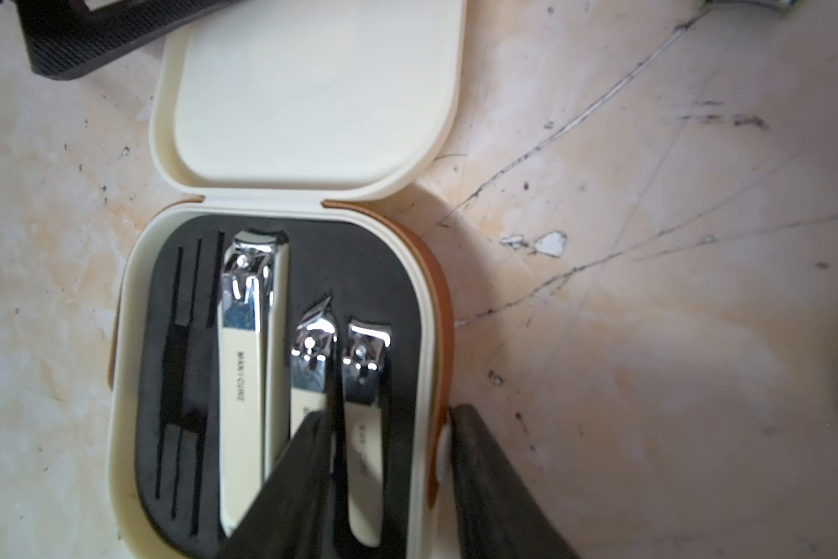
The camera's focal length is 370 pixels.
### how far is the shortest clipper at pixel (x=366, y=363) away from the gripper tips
22 mm

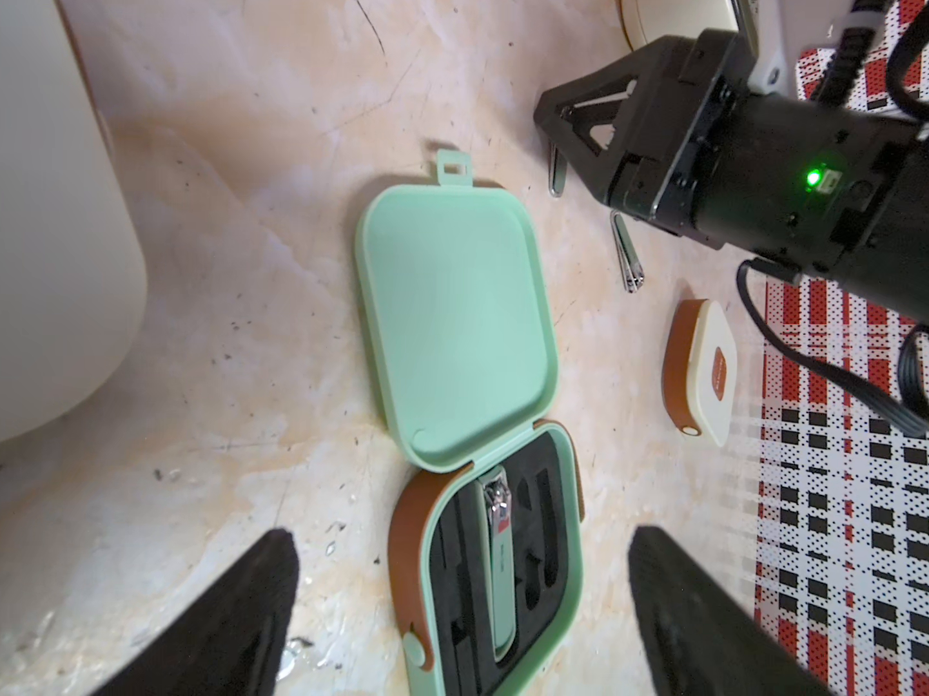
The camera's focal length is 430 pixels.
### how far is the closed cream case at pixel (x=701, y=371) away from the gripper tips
328 mm

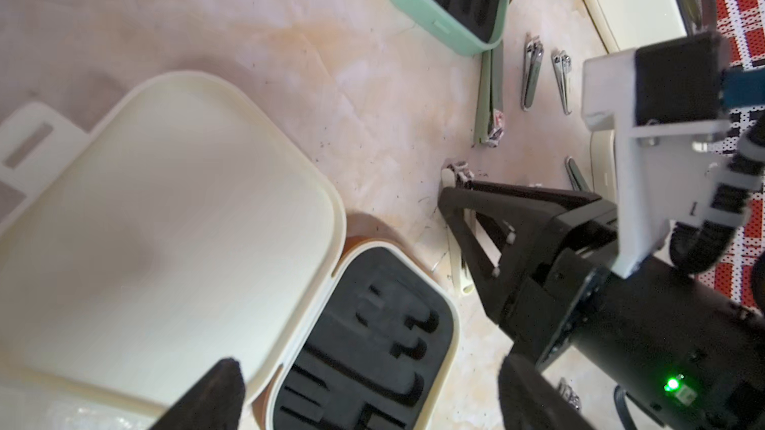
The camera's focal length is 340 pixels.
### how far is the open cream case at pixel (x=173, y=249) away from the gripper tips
98 mm

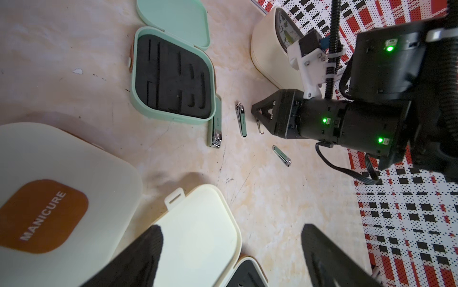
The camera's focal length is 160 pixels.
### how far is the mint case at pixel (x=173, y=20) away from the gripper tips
266 mm

